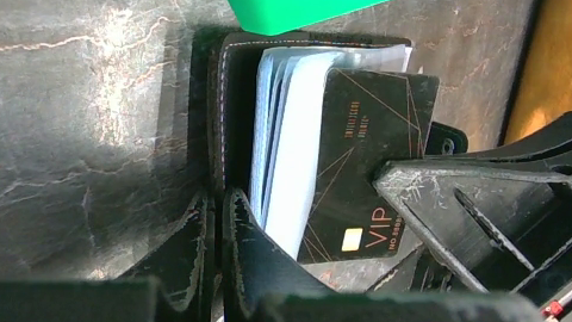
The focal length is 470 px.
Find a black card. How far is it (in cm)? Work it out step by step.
Position in the image: (378, 112)
Endpoints: (354, 258), (384, 73)
Span in the image = √((384 - 354)² + (258 - 73)²) = 187 px
Real span ≈ 8.2 cm
Depth = focal length · real span / span in the image = 470 · 8.2 / 187 = 20.6 cm
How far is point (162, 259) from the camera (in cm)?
9.0
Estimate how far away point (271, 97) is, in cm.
14.9
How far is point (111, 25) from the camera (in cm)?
10.9
